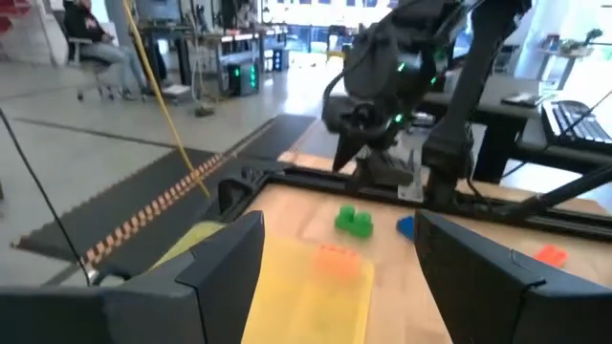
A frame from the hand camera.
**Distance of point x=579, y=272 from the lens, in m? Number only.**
0.48

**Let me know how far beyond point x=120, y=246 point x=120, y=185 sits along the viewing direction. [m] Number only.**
0.57

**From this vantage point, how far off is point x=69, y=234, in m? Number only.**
1.75

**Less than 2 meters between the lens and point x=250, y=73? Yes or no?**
no

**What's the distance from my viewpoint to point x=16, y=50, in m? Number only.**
5.18

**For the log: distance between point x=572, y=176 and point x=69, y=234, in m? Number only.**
2.30

